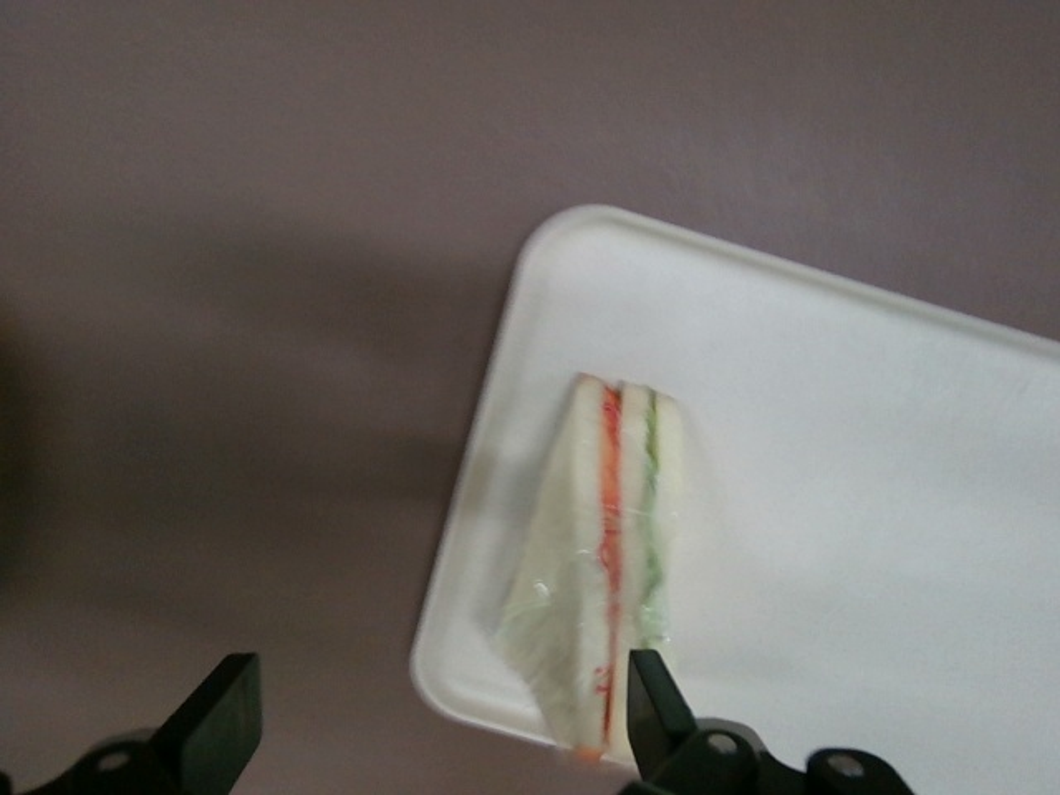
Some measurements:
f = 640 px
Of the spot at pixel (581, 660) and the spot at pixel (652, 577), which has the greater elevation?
spot at pixel (581, 660)
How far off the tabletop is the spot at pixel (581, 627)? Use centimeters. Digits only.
5.7
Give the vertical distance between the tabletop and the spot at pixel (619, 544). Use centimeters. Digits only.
3.8
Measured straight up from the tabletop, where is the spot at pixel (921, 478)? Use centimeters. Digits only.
0.0
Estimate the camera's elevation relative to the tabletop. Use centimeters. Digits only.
29.5
